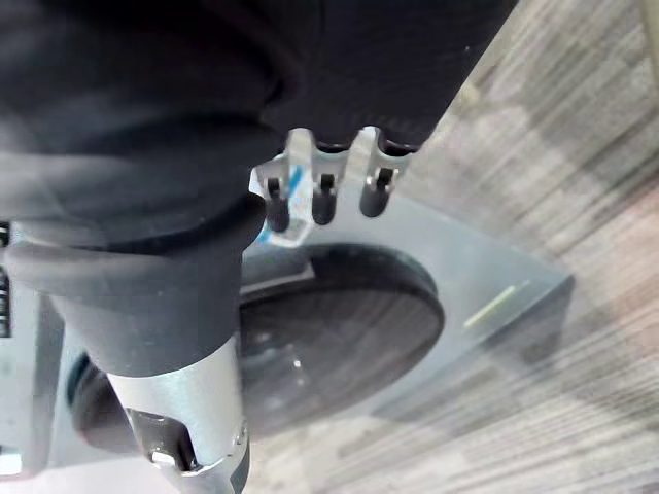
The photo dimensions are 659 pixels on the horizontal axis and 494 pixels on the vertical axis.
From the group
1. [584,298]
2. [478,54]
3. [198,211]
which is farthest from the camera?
[584,298]

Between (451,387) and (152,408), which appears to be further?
(451,387)

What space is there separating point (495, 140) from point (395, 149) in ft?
2.140

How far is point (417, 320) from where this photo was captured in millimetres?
334

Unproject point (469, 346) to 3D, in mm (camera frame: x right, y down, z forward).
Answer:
(289, 166, 612)

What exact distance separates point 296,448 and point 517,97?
1.140m

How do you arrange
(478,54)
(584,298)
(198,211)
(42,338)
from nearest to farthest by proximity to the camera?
(198,211) < (478,54) < (42,338) < (584,298)

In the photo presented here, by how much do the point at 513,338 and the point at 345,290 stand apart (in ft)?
1.554

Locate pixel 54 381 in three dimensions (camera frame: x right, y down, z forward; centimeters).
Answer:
(-22.5, 10.1, 26.4)

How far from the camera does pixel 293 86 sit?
66mm

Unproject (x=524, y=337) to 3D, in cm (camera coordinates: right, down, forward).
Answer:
(35.8, 13.3, 55.0)

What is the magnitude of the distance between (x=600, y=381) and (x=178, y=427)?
0.608 meters

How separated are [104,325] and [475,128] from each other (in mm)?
782

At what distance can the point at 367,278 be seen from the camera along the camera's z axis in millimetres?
254

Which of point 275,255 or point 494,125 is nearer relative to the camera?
point 275,255

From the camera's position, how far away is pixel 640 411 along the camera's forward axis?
42.1 centimetres

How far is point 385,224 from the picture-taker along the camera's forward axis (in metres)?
0.255

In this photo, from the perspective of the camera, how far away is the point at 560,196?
1.752 ft

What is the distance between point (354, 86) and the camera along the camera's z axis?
0.073 m

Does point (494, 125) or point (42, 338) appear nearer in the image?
point (42, 338)

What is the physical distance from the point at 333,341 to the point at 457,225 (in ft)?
0.534

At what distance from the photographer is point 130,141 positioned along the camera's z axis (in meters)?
0.041

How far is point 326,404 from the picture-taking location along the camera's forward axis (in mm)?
468
